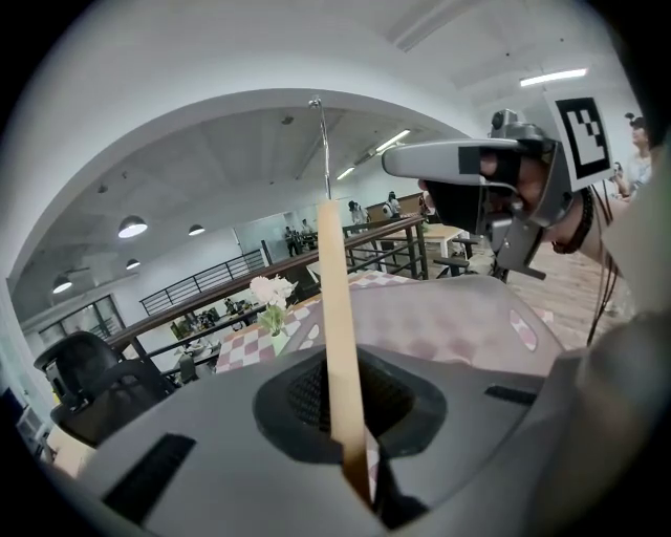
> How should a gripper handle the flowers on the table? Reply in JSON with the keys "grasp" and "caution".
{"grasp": "hold the container below the petals", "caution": "grip gently and keep it upright"}
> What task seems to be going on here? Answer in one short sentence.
Someone is using a hand-held gripper to handle a wooden item with a metal hook at the top.
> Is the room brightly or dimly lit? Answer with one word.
Brightly
> How far away does the checked table seen at (243, 349) sit from the point where this was shot? Roughly is fine.
about 2 feet
